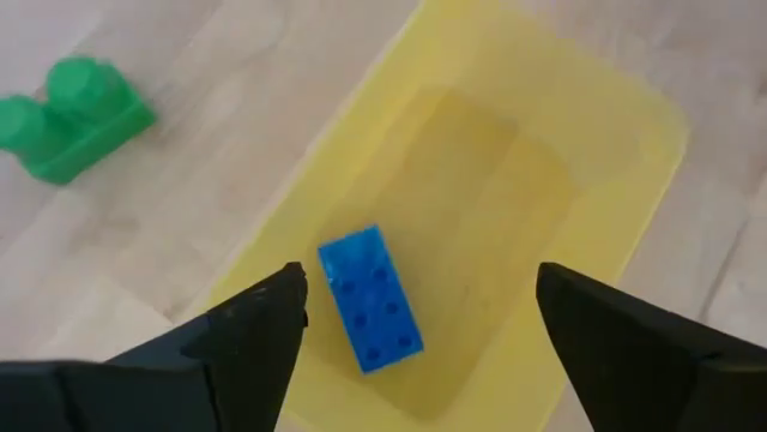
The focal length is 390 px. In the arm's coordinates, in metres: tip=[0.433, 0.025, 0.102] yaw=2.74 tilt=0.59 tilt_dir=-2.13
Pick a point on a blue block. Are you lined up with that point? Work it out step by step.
Blue block: pixel (361, 271)
Spot straight below the gripper: (391, 297)
Offset right in the picture ≈ -0.014 m
Offset up in the picture ≈ 0.013 m
Picture right, in the arm's axes = (cos(yaw), sin(yaw)) = (cos(2.74), sin(2.74)) = (-0.920, 0.391)
Picture up, in the arm's axes = (-sin(yaw), cos(yaw)) = (-0.391, -0.920)
Move = offset right × picture right + offset up × picture up = -0.014 × (-0.920, 0.391) + 0.013 × (-0.391, -0.920) = (0.008, -0.017) m
Goal = tip + move = (0.433, 0.025) + (0.008, -0.017) = (0.441, 0.008) m
Length of the move = √(0.008² + (-0.017)²) = 0.019 m
Lined up (within 0.02 m)? 0.019 < 0.02, so yes
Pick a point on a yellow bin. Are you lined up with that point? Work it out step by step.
Yellow bin: pixel (499, 150)
Spot straight below the gripper: (391, 297)
Offset right in the picture ≈ 0.066 m
Offset up in the picture ≈ 0.085 m
Picture right, in the arm's axes = (cos(yaw), sin(yaw)) = (cos(2.74), sin(2.74)) = (-0.920, 0.391)
Picture up, in the arm's axes = (-sin(yaw), cos(yaw)) = (-0.391, -0.920)
Move = offset right × picture right + offset up × picture up = 0.066 × (-0.920, 0.391) + 0.085 × (-0.391, -0.920) = (-0.094, -0.052) m
Goal = tip + move = (0.433, 0.025) + (-0.094, -0.052) = (0.339, -0.027) m
Length of the move = √((-0.094)² + (-0.052)²) = 0.107 m
Lined up (within 0.02 m)? 0.107 ≥ 0.02, so no
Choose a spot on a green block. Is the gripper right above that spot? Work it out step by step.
Green block: pixel (62, 132)
Spot straight below the gripper: (391, 297)
Offset right in the picture ≈ -0.158 m
Offset up in the picture ≈ 0.077 m
Picture right, in the arm's axes = (cos(yaw), sin(yaw)) = (cos(2.74), sin(2.74)) = (-0.920, 0.391)
Picture up, in the arm's axes = (-sin(yaw), cos(yaw)) = (-0.391, -0.920)
Move = offset right × picture right + offset up × picture up = -0.158 × (-0.920, 0.391) + 0.077 × (-0.391, -0.920) = (0.115, -0.133) m
Goal = tip + move = (0.433, 0.025) + (0.115, -0.133) = (0.548, -0.108) m
Length of the move = √(0.115² + (-0.133)²) = 0.176 m
Lined up (within 0.02 m)? 0.176 ≥ 0.02, so no
